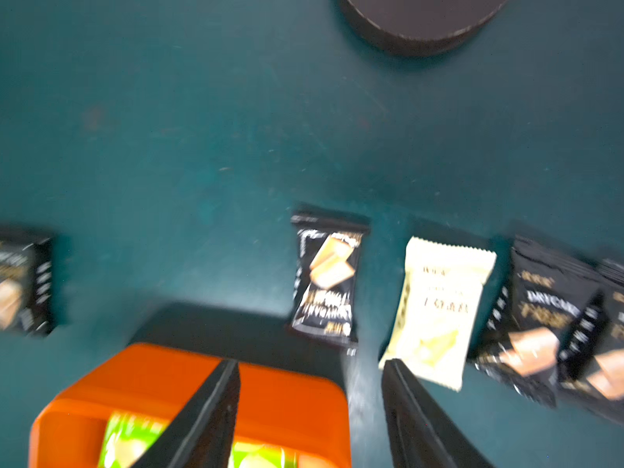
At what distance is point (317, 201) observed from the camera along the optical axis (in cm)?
19.4

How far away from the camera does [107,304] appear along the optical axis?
20.5 centimetres

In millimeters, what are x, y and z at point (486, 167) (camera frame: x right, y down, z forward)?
(121, -43, 189)

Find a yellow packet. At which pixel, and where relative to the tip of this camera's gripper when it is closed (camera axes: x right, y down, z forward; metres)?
(441, 307), offset (0.091, -0.004, 0.085)

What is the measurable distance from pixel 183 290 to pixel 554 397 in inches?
10.50

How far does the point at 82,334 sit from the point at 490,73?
1.187ft

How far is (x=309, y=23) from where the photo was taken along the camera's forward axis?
7.39 inches

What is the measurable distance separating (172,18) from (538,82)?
0.26 m

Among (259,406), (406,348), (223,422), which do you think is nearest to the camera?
(223,422)

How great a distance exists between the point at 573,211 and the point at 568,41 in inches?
4.18

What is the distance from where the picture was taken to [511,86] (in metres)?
0.19

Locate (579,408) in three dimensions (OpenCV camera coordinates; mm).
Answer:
(188, 115, 197)

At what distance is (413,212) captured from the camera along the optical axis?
19.2cm

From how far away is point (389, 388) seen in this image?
3.58 inches

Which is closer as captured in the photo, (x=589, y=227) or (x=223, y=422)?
(x=223, y=422)

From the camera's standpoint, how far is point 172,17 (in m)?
0.19

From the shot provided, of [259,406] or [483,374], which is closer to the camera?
[259,406]

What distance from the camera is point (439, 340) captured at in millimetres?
184
